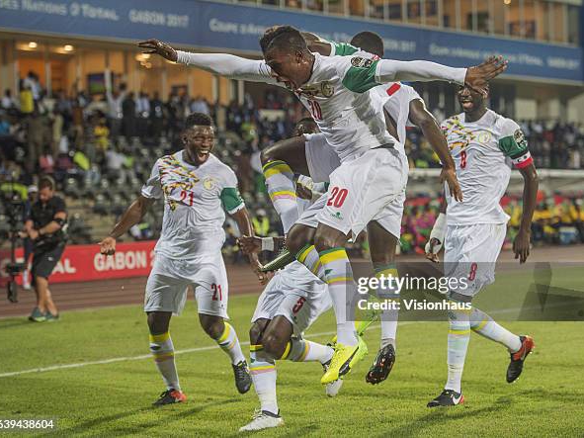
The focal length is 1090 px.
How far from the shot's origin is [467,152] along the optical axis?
32.1 feet

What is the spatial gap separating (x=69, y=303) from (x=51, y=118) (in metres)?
9.88

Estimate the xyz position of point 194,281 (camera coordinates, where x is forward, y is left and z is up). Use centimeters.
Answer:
(973, 87, -55)

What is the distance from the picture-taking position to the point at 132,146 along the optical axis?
31.0 meters

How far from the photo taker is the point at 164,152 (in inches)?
1225

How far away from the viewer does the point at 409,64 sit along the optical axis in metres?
6.56

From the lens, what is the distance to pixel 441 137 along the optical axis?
7.78 metres

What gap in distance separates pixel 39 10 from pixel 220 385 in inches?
964

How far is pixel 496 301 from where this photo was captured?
1891 cm

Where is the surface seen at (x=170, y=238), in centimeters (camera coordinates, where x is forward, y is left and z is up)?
(1002, 111, -18)

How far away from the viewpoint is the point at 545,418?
805cm

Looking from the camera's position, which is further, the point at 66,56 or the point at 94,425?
the point at 66,56

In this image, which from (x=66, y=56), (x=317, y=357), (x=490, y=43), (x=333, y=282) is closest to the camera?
(x=333, y=282)

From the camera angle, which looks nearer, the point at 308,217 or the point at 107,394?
the point at 308,217

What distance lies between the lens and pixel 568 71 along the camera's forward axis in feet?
177

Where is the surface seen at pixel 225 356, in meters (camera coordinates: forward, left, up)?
(12.37, 0.75, -1.55)

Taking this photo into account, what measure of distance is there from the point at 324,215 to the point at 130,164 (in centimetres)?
2288

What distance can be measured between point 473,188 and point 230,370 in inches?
129

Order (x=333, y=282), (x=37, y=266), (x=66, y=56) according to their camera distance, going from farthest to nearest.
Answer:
(x=66, y=56) > (x=37, y=266) > (x=333, y=282)

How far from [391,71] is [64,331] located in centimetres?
991

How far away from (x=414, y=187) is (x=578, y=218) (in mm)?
6298

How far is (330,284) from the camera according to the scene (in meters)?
7.37

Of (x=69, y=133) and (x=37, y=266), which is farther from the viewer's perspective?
(x=69, y=133)
